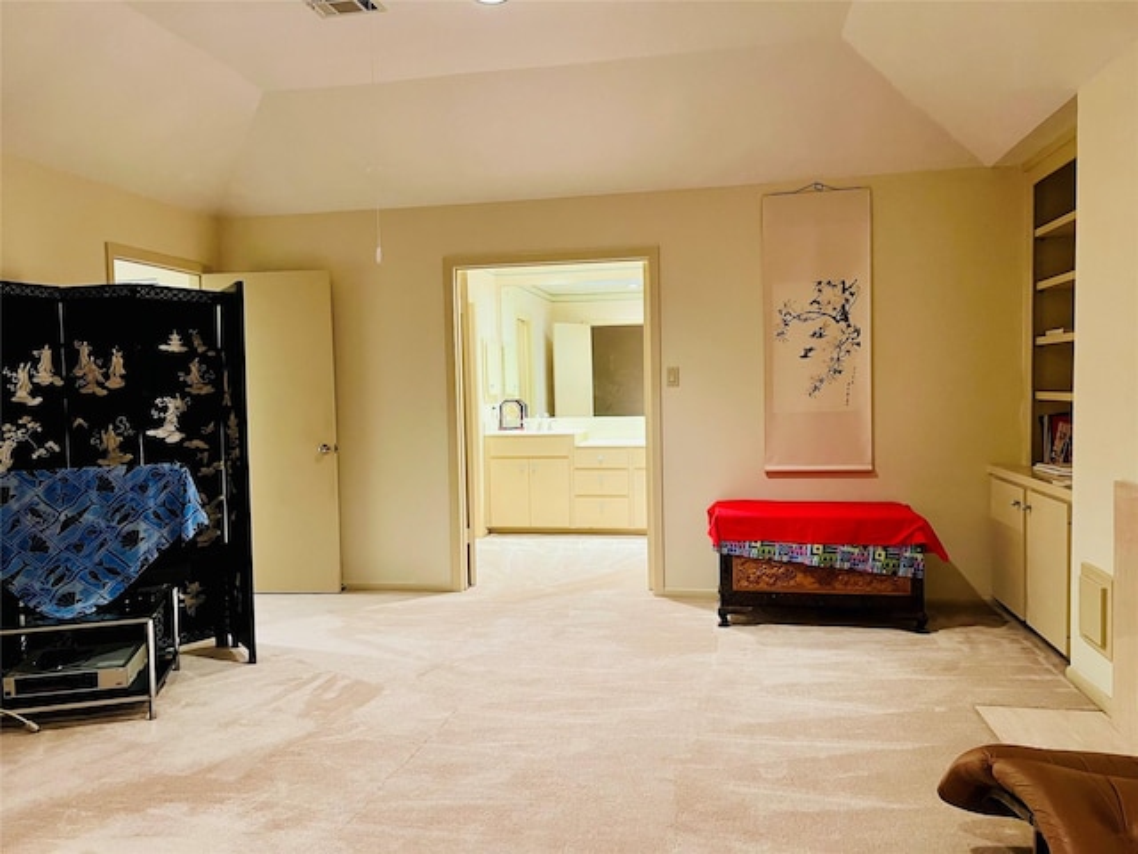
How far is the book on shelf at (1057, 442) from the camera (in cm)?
411.7
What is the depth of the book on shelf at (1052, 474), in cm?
375.9
